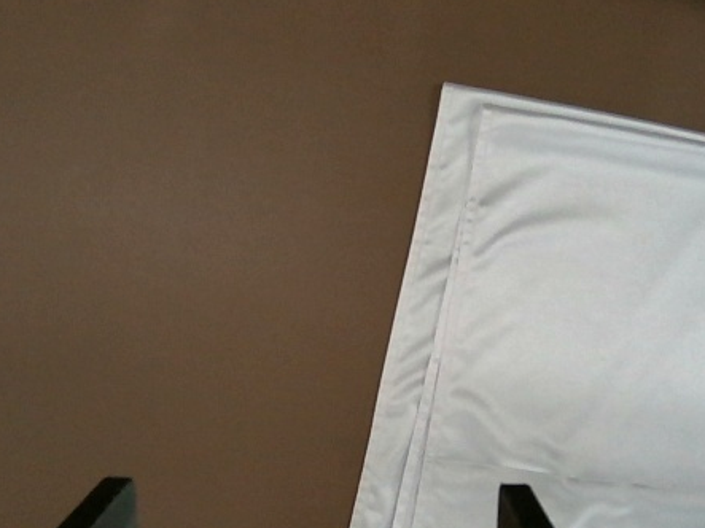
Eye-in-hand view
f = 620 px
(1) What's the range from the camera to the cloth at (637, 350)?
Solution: around 24.1 inches
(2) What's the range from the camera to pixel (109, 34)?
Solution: around 24.8 inches
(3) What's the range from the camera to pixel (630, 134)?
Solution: around 24.4 inches
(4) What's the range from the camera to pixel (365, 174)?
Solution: around 24.5 inches
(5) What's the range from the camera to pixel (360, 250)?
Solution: around 24.4 inches
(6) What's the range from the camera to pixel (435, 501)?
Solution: around 23.7 inches
